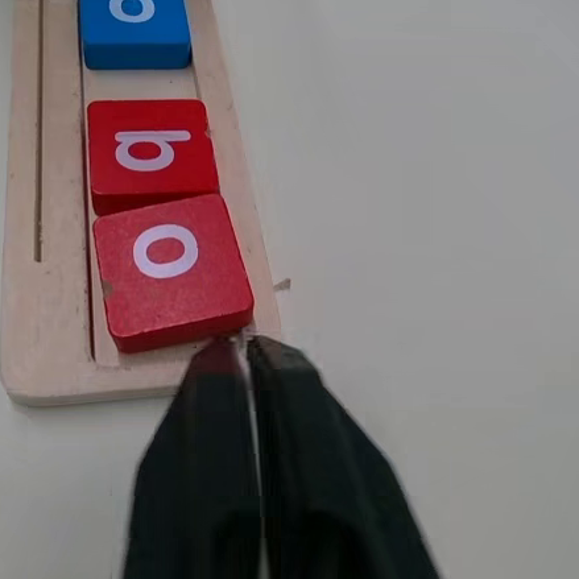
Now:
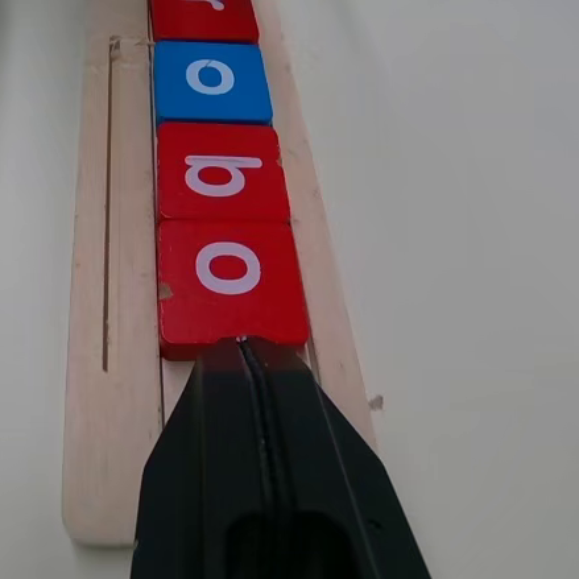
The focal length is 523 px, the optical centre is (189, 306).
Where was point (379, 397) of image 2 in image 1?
[287, 280]
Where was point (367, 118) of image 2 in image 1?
[282, 45]
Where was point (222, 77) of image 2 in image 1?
[143, 6]
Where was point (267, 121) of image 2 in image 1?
[183, 45]
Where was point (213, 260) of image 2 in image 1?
moved
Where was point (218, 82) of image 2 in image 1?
[139, 11]
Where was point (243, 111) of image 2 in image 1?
[161, 36]
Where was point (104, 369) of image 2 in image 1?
[37, 260]
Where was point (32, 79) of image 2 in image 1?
out of view
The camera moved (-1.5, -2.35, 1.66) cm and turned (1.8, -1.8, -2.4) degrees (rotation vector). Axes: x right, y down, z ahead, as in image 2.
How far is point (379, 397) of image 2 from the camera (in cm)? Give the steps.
Same point in image 1: (287, 280)
Lens distortion: small
Without the rotation = (287, 280) rotated by (-1.8, 1.8, 2.4) degrees = (305, 301)
Parallax in y = 301 - 397 = -96 px
Pixels from centre = 301 - 306 = -5 px
Depth = (focal length * move down - pixels from centre * move ahead) / parallax = (523 * (-2.35) - (-5) * 1.66) / (-96) = (-1229.05 - (-8.3)) / (-96) = -1220.75 / (-96) = 12.7 cm
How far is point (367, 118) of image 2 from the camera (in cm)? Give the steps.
Same point in image 1: (282, 45)
Lens distortion: small
Without the rotation = (282, 45) rotated by (-1.8, 1.8, 2.4) degrees = (308, 68)
Parallax in x = 308 - 367 = -59 px
Pixels from centre = 308 - 189 = 119 px
Depth = (focal length * move right - pixels from centre * move ahead) / parallax = (523 * (-1.5) - 119 * 1.66) / (-59) = (-784.5 - 197.54) / (-59) = -982.04 / (-59) = 16.6 cm
